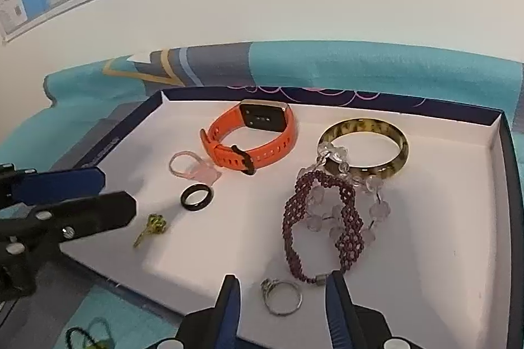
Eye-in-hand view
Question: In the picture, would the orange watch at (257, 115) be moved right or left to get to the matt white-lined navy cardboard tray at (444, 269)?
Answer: right

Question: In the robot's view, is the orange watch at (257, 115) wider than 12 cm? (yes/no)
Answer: No

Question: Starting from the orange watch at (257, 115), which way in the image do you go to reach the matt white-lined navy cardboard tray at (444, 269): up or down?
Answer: down

